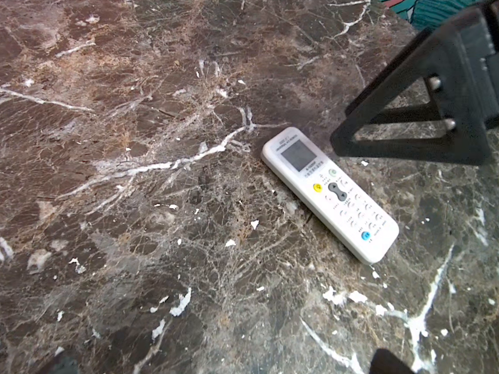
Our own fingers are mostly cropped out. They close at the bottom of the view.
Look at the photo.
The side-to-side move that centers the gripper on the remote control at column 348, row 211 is 4 inches right.
